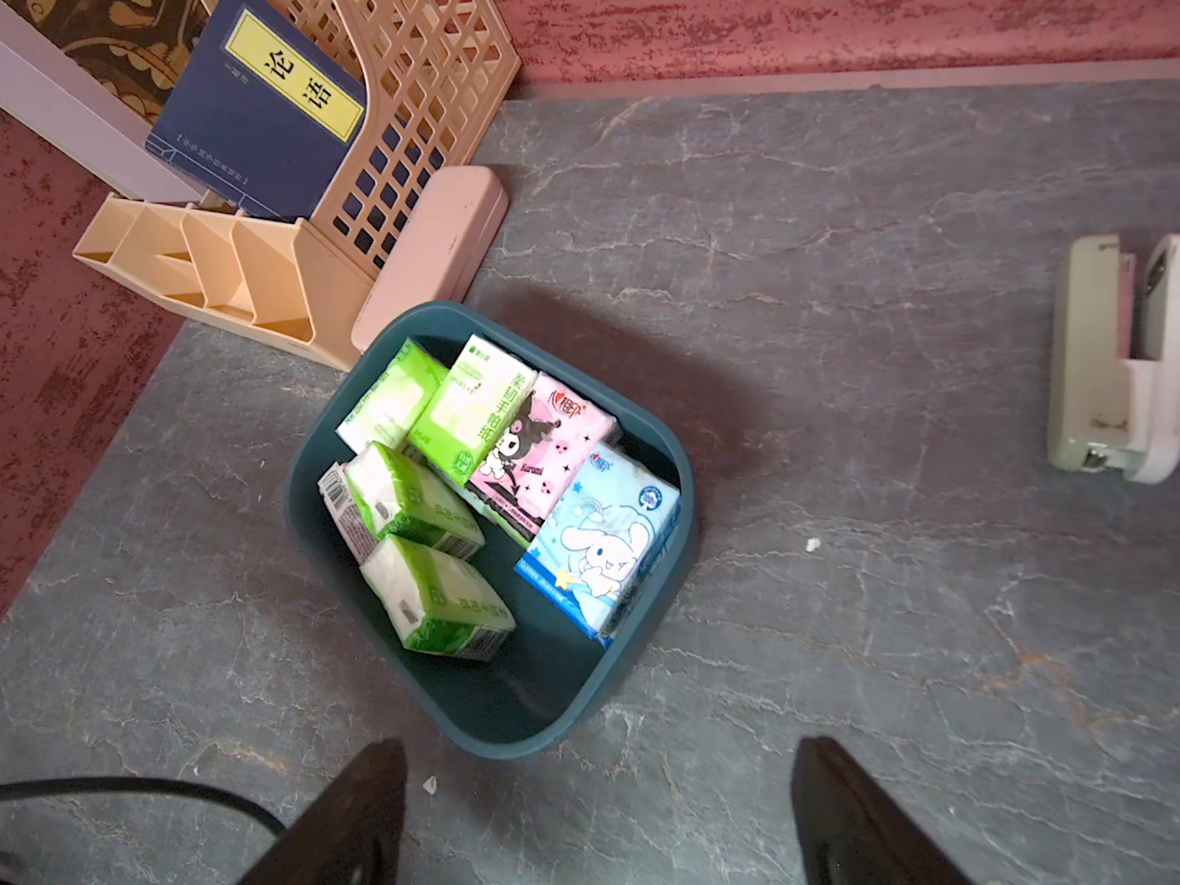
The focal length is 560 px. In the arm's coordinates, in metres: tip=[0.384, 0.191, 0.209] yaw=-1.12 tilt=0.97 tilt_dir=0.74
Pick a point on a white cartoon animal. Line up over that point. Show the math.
White cartoon animal: at (602, 547)
Where the gripper would land: (757, 758)
Error right in the image ≈ -0.051 m
Error up in the image ≈ 0.080 m
Image right, in the arm's axes = (cos(yaw), sin(yaw)) = (cos(-1.12), sin(-1.12)) = (0.436, -0.900)
Image up, in the arm's axes = (-sin(yaw), cos(yaw)) = (0.900, 0.436)
Move = error right × image right + error up × image up = -0.051 × (0.436, -0.900) + 0.080 × (0.900, 0.436) = (0.050, 0.081) m
New position = tip + move = (0.384, 0.191) + (0.050, 0.081) = (0.434, 0.272) m
Length of the move = √(0.050² + 0.081²) = 0.095 m
Lined up already (within 0.02 m)? 0.095 ≥ 0.02, so no
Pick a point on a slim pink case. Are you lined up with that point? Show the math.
Slim pink case: at (433, 244)
Where the gripper would land: (757, 758)
Error right in the image ≈ -0.198 m
Error up in the image ≈ 0.327 m
Image right, in the arm's axes = (cos(yaw), sin(yaw)) = (cos(-1.12), sin(-1.12)) = (0.436, -0.900)
Image up, in the arm's axes = (-sin(yaw), cos(yaw)) = (0.900, 0.436)
Move = error right × image right + error up × image up = -0.198 × (0.436, -0.900) + 0.327 × (0.900, 0.436) = (0.208, 0.321) m
New position = tip + move = (0.384, 0.191) + (0.208, 0.321) = (0.592, 0.512) m
Length of the move = √(0.208² + 0.321²) = 0.382 m
Lined up (within 0.02 m)? 0.382 ≥ 0.02, so no
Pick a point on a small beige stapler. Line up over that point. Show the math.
Small beige stapler: at (1114, 357)
Where the gripper would land: (757, 758)
Error right in the image ≈ 0.165 m
Error up in the image ≈ 0.141 m
Image right, in the arm's axes = (cos(yaw), sin(yaw)) = (cos(-1.12), sin(-1.12)) = (0.436, -0.900)
Image up, in the arm's axes = (-sin(yaw), cos(yaw)) = (0.900, 0.436)
Move = error right × image right + error up × image up = 0.165 × (0.436, -0.900) + 0.141 × (0.900, 0.436) = (0.199, -0.087) m
New position = tip + move = (0.384, 0.191) + (0.199, -0.087) = (0.583, 0.104) m
Length of the move = √(0.199² + (-0.087)²) = 0.217 m
Lined up already (within 0.02 m)? 0.217 ≥ 0.02, so no
